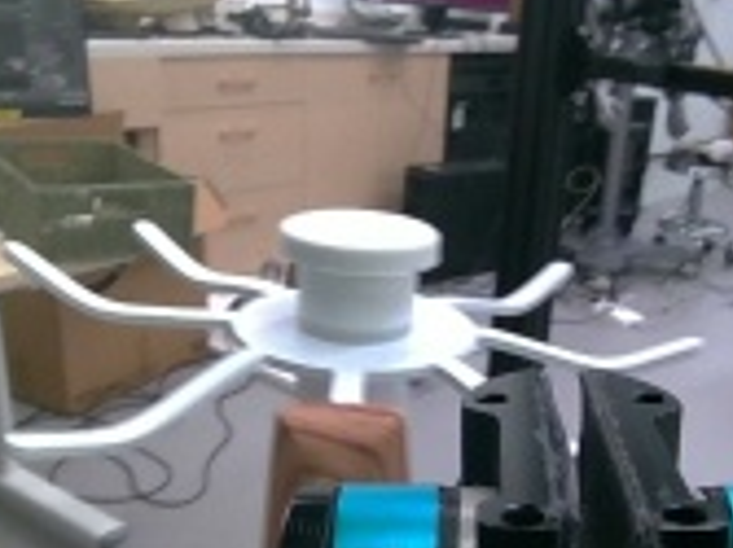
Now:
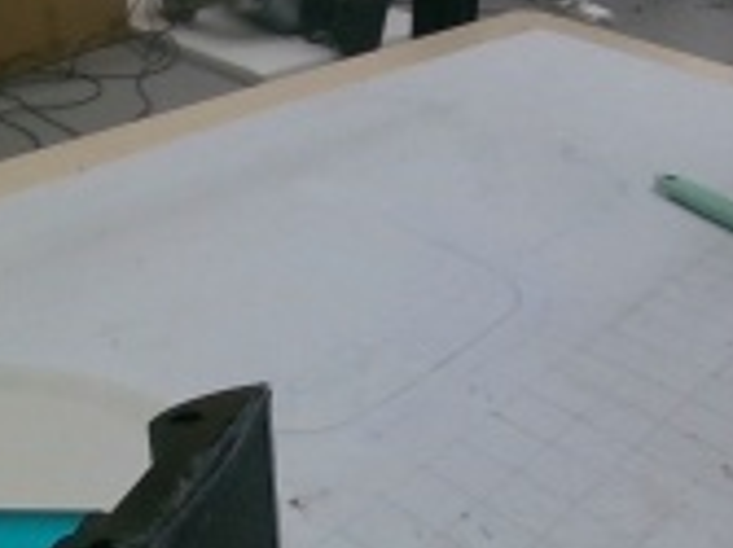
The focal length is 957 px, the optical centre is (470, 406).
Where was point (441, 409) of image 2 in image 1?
out of view
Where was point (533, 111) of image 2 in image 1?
out of view
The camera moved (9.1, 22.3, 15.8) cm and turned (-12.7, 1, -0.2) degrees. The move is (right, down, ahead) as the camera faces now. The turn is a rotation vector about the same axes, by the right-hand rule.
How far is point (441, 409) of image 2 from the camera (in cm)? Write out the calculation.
Match in image 1: out of view, so can't triangulate
Estimated depth ≈ 33.8 cm
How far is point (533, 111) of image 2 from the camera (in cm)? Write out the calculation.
Match in image 1: out of view, so can't triangulate
Estimated depth ≈ 58.1 cm
